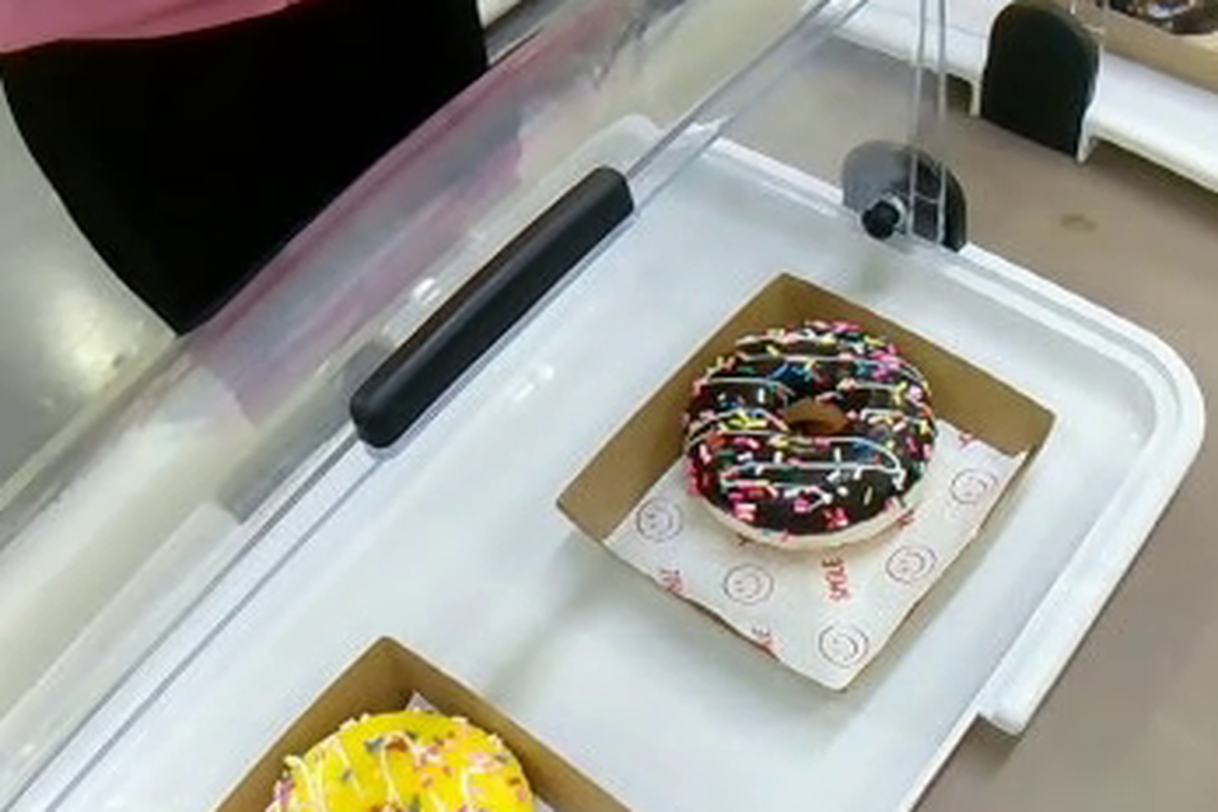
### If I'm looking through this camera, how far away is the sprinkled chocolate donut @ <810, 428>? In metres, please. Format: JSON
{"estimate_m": 0.455}

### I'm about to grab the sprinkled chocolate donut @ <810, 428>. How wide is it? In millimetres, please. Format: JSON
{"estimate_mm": 91}

